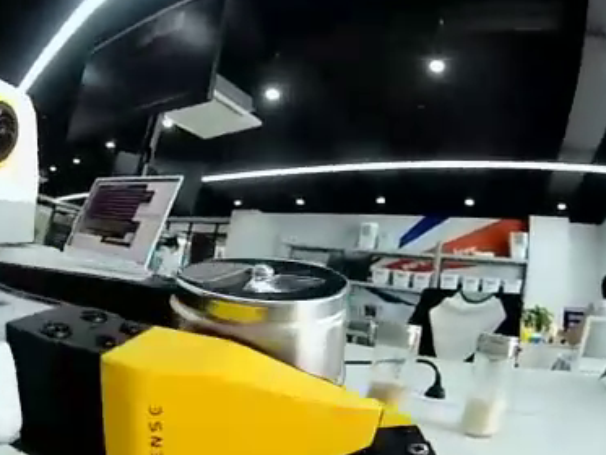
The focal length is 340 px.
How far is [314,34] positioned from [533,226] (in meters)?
3.822

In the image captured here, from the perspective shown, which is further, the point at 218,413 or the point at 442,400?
the point at 442,400

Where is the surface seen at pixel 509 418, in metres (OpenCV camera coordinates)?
(0.294, 0.250, 0.352)

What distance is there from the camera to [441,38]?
2.368 metres

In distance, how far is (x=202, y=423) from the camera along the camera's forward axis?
4.6 centimetres

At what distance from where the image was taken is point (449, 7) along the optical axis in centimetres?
202.2

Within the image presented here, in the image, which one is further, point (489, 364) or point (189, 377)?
point (489, 364)

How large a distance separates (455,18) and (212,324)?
9.502 ft

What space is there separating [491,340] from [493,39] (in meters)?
2.807

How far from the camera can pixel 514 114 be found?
298.6 cm

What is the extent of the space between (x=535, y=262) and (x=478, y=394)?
15.430 ft

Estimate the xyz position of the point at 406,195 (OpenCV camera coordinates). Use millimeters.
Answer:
(1597, -486, 5074)

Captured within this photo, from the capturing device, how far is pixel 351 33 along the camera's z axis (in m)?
2.592

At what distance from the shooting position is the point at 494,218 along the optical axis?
176.21 inches

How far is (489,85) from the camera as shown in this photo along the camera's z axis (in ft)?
8.905

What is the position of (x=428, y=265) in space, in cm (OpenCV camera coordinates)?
(157.7, 45.9, 408.4)

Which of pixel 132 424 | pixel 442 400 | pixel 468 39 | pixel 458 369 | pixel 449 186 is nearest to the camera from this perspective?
pixel 132 424

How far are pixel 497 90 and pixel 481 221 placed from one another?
7.487ft

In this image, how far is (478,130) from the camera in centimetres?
349.8

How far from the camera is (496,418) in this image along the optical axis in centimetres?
30.2

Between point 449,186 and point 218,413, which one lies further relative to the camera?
point 449,186

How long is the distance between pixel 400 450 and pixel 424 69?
3.324m

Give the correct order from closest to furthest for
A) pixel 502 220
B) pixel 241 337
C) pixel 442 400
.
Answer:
pixel 241 337 → pixel 442 400 → pixel 502 220
